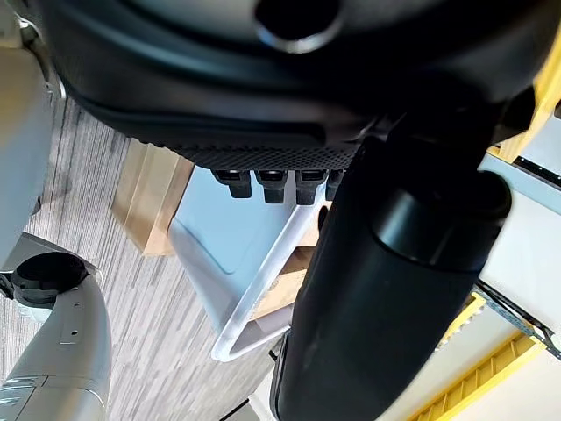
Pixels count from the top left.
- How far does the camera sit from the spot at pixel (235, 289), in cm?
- Its depth is about 42.6 cm.
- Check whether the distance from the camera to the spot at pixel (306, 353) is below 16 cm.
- Yes
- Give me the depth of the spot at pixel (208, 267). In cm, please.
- It's 48.9 cm away.
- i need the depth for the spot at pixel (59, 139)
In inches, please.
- 20.6 in from the camera.
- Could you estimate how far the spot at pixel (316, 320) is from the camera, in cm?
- 6.5 cm.
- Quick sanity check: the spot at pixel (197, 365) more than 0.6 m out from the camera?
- Yes
